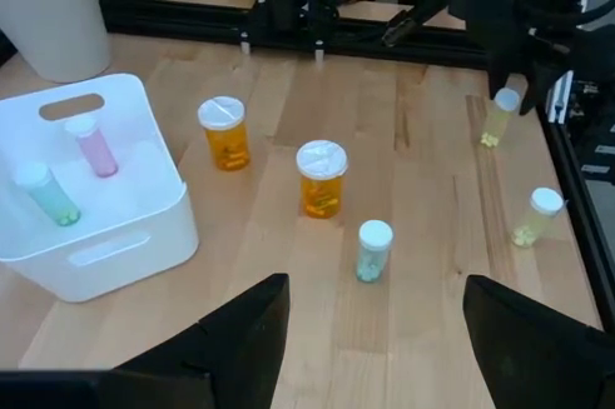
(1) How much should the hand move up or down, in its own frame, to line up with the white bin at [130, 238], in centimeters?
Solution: down: 5.7
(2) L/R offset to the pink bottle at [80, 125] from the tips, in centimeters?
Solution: left: 25.4
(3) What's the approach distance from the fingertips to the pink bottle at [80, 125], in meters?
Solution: 0.291
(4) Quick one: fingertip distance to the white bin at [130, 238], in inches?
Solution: 10.3
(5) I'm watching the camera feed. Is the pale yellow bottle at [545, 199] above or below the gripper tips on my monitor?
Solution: above
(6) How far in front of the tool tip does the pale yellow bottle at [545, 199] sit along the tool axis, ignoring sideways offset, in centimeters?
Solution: 24.9
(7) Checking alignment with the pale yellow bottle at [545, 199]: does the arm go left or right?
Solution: right
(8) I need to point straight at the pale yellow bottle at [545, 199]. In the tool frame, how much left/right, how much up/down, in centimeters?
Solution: right: 17.1 and down: 4.2
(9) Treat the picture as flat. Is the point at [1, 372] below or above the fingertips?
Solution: below
